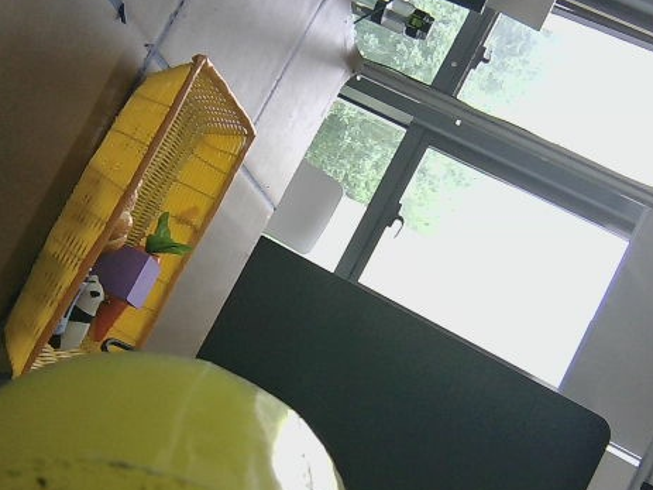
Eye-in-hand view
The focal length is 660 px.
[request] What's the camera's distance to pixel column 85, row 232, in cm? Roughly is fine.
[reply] about 66 cm
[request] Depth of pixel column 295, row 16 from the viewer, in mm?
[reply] about 1042 mm
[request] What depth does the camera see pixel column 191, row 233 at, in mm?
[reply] about 920 mm
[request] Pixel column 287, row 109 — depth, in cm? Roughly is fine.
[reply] about 123 cm
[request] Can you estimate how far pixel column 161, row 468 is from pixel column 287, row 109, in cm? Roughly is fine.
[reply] about 117 cm
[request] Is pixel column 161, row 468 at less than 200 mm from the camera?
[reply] yep
